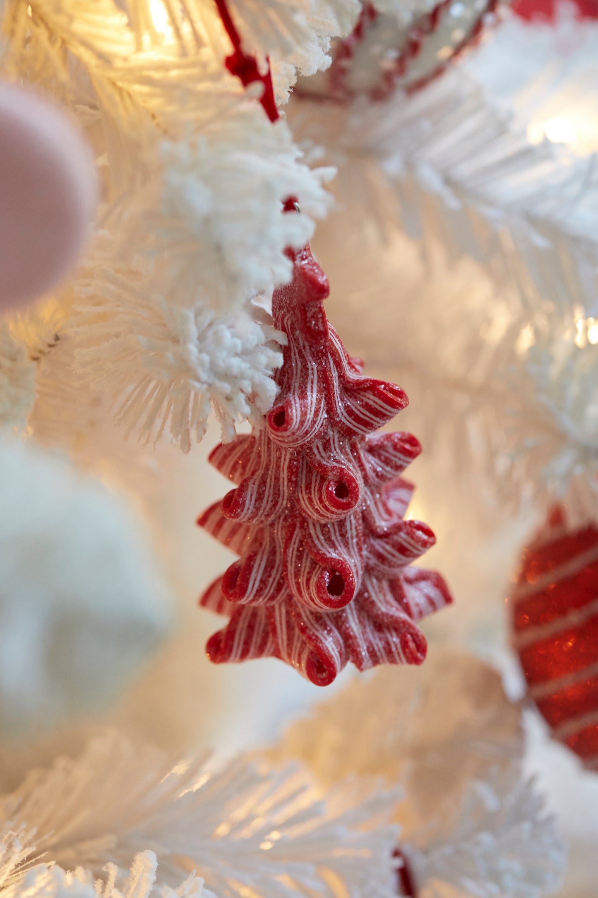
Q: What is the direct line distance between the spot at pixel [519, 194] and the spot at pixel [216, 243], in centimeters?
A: It comes to 16.3 cm.
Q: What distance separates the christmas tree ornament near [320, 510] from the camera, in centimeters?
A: Roughly 23.7 cm from the viewpoint.
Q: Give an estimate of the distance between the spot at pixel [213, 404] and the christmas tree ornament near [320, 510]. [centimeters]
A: Somewhere around 3.4 cm.
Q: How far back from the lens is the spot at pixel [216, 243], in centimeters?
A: 19.7 cm.
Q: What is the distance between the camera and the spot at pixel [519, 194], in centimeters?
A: It's 32.9 cm away.
